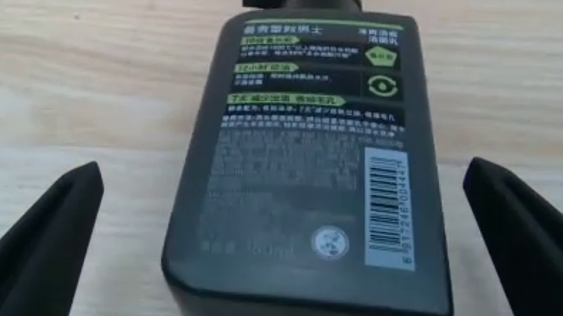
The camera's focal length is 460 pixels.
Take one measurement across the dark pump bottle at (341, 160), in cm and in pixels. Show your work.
Real size ≈ 6.0 cm
Endpoints: (186, 160), (435, 160)
Size in pixels = 435 - 186 = 249 px
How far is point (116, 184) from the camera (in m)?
0.168
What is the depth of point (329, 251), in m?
0.096
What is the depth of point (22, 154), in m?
0.178
